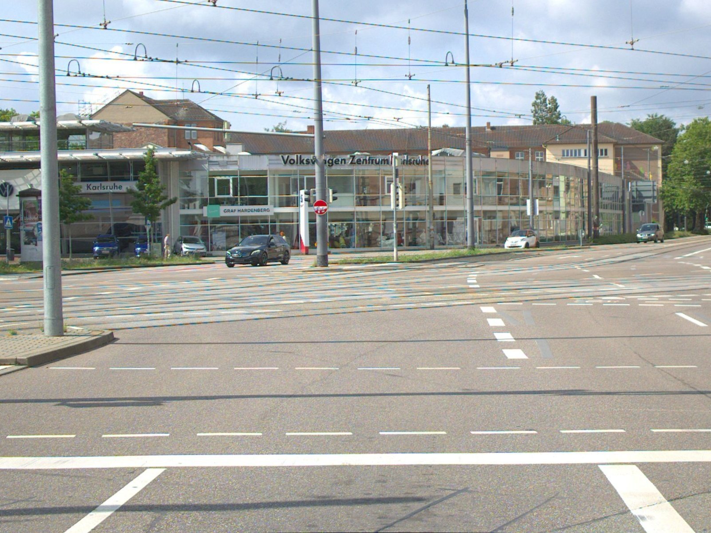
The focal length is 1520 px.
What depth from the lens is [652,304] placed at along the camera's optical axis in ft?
98.6

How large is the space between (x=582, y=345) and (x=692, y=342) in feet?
5.85

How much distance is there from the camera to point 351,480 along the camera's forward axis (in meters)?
9.56

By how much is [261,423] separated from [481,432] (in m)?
1.81

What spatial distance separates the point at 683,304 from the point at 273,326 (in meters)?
9.44

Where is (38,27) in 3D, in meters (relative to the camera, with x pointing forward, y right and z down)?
(20.54, -4.26, -3.20)

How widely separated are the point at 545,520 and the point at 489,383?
7690 millimetres

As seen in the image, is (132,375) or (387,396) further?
(132,375)

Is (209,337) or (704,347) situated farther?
(209,337)

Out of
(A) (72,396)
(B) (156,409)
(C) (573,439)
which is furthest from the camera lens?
(A) (72,396)

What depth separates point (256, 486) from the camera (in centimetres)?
936

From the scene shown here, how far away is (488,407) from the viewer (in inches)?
541

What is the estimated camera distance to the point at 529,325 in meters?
24.8

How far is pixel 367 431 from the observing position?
39.2 feet

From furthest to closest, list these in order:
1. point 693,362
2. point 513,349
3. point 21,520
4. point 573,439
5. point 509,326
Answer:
point 509,326
point 513,349
point 693,362
point 573,439
point 21,520

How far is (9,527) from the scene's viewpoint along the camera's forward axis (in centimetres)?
807

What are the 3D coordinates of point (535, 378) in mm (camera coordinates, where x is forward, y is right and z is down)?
(16540, 1961, 1214)

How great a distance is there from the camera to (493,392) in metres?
15.0

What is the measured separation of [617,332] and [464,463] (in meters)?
13.8

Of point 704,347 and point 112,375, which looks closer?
point 112,375

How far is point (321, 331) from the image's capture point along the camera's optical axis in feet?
77.3

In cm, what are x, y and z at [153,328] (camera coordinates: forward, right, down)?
(2438, -322, 97)

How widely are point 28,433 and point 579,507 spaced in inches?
194
